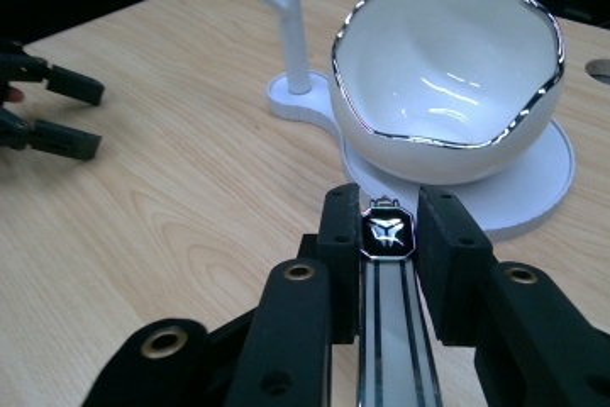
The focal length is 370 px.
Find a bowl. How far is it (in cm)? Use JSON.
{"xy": [448, 83], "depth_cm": 26.9}
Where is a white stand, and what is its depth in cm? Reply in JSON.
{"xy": [512, 199], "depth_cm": 23.7}
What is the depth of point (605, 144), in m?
0.287
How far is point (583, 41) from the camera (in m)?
0.390
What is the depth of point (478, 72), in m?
0.259
